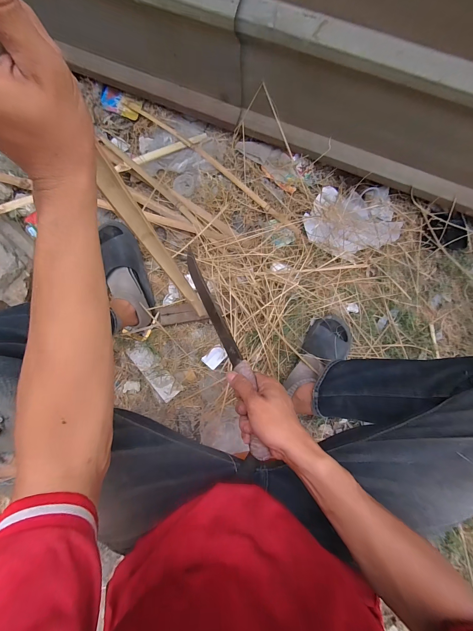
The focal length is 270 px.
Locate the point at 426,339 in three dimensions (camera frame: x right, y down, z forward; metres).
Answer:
(0.529, 0.066, 0.767)

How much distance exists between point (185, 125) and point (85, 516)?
1.065 metres

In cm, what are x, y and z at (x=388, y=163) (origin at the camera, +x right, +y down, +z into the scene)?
(44.5, -44.4, 80.3)

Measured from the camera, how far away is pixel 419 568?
0.285m

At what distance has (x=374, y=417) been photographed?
0.534 meters

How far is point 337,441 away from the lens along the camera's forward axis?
1.536ft

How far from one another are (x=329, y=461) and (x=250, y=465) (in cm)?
17.8

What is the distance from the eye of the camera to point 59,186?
0.661ft

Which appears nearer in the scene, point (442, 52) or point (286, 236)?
point (442, 52)

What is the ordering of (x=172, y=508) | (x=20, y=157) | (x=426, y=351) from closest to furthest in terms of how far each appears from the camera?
(x=20, y=157), (x=172, y=508), (x=426, y=351)

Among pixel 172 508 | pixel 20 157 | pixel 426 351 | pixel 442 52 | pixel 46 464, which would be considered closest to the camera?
pixel 20 157

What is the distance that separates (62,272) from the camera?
21.6 centimetres

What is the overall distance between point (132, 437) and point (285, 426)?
210 mm

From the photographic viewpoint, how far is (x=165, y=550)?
368mm

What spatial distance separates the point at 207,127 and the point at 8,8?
3.000 ft

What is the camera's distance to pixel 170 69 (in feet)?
2.642

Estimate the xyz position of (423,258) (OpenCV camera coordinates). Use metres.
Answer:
(0.570, -0.174, 0.837)

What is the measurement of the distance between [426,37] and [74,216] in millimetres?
799

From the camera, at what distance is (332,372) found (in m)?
0.636

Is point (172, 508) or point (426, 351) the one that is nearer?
point (172, 508)

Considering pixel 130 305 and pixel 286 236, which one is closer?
pixel 130 305

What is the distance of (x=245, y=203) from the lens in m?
0.863

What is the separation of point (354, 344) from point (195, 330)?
463 millimetres
